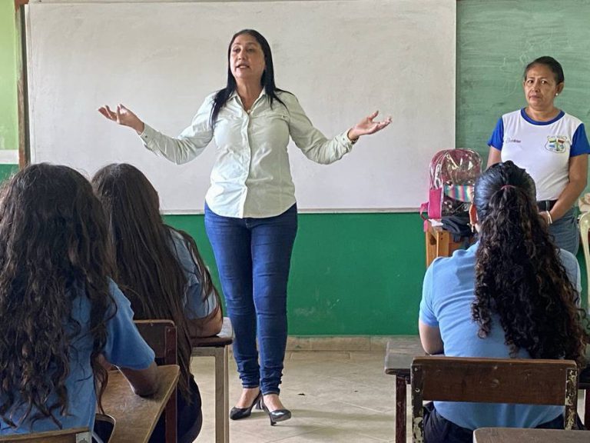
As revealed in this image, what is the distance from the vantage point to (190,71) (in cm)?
469

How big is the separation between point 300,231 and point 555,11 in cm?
187

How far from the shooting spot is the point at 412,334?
480 cm

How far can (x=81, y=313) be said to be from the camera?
4.88 ft

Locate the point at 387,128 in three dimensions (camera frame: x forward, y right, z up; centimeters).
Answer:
(465, 53, 53)

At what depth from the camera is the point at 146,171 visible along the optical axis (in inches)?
188

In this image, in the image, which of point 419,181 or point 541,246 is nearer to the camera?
point 541,246

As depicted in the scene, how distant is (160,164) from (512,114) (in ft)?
6.57

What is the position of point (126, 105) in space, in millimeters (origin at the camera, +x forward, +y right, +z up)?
(4742, -977, 670)

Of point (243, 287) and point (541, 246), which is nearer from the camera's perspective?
point (541, 246)

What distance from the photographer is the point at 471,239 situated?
13.1ft

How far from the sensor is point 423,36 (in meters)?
4.57

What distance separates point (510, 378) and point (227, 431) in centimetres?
140

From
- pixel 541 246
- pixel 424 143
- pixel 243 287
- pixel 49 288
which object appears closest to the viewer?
pixel 49 288

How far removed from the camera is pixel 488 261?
1881 millimetres

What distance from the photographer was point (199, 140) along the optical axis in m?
3.62

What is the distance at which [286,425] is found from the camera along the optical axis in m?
3.47

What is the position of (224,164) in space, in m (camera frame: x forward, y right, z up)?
(3.52, -0.30, 0.24)

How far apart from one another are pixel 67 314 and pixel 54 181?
0.25 m

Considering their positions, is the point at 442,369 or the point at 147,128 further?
the point at 147,128

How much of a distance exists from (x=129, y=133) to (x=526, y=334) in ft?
11.1

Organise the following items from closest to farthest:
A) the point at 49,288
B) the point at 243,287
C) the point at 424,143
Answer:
the point at 49,288 < the point at 243,287 < the point at 424,143

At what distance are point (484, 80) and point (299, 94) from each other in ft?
3.42
